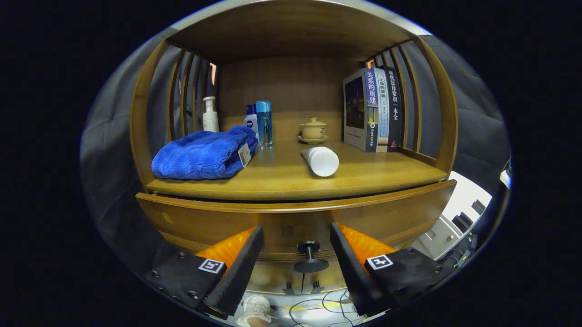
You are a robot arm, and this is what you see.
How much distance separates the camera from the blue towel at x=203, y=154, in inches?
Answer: 6.6
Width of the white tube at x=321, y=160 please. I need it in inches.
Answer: 1.5
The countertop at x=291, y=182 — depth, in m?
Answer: 0.179
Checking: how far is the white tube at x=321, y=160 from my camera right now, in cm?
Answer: 17.9
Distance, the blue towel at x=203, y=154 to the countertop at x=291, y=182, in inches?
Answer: 4.9
